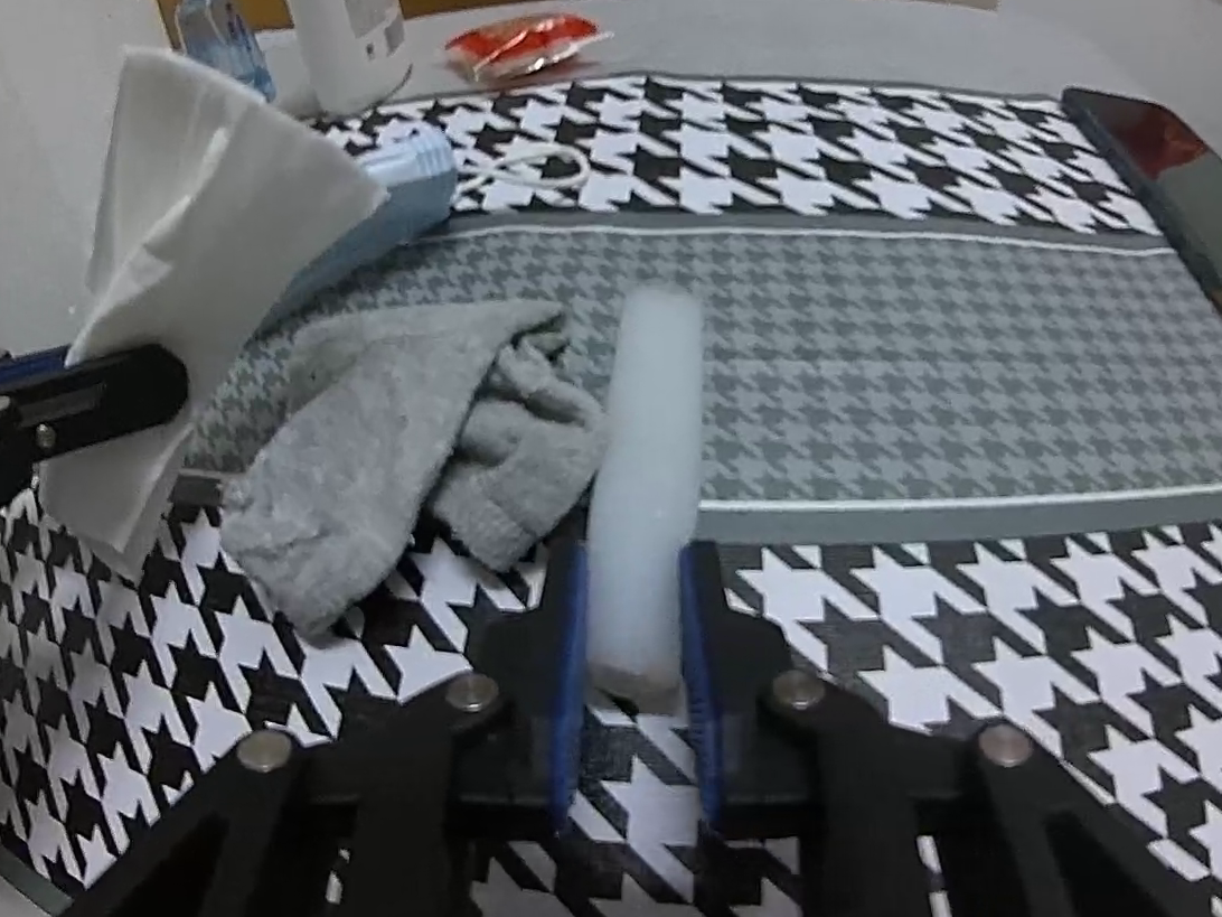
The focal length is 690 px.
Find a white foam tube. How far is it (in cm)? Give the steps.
Position in the image: (645, 492)
Edges: (593, 493), (699, 503)
Span in the image = √((699 − 593)² + (503 − 493)²) = 106 px
Physical span ≈ 2.2 cm
Distance = focal length × physical span / span in the image = 690 × 2.2 / 106 = 14.3 cm
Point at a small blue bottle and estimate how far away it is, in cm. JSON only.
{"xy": [216, 37], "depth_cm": 31.5}
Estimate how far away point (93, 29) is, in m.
0.185
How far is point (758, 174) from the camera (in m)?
0.242
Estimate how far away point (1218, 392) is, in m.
0.154
